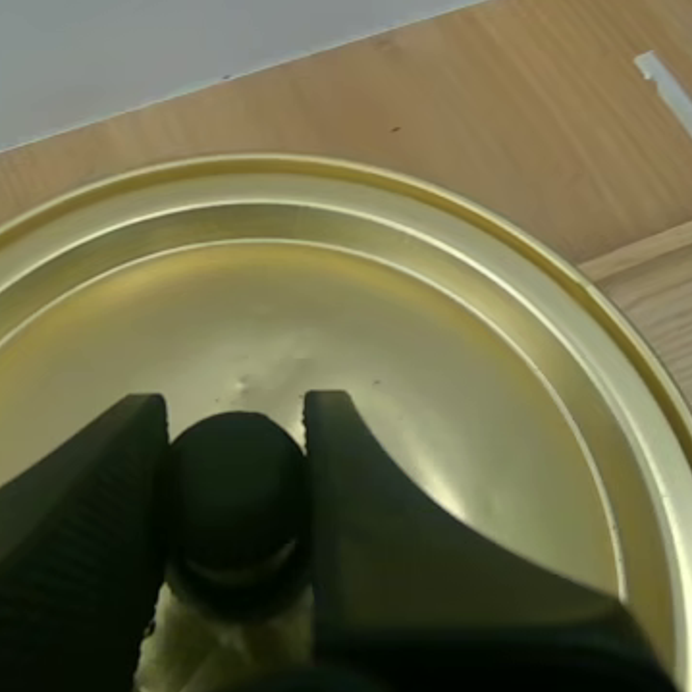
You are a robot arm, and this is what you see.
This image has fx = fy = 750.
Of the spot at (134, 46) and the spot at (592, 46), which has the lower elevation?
The spot at (592, 46)
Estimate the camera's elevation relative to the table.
26.5 cm
